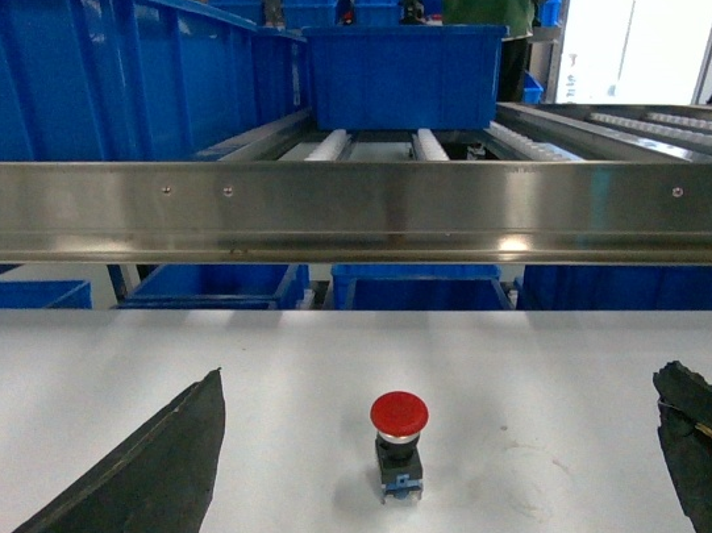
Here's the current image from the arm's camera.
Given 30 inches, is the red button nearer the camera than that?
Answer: Yes.
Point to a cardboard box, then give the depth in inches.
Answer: Not visible.
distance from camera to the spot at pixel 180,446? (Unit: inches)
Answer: 3.4
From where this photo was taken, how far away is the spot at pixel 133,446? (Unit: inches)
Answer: 3.1
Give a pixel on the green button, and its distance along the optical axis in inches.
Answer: Not found.
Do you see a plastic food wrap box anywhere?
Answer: No.
